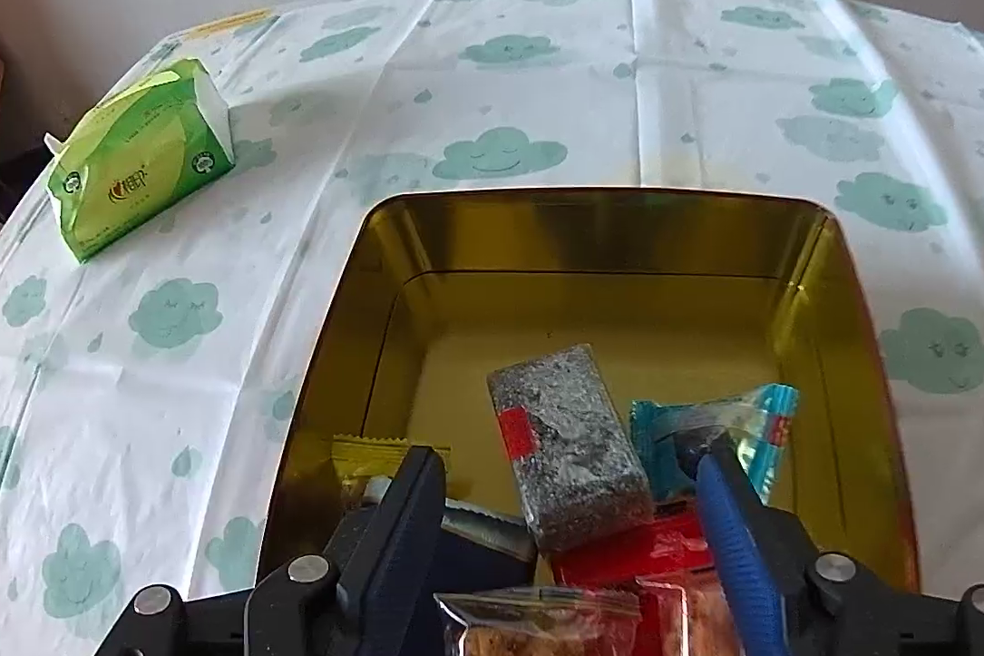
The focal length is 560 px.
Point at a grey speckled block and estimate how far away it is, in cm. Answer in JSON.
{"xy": [581, 480], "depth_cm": 15.1}
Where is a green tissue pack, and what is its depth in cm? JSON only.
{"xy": [158, 141], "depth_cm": 25.9}
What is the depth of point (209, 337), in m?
0.230
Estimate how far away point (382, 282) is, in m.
0.209
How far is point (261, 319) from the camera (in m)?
0.234
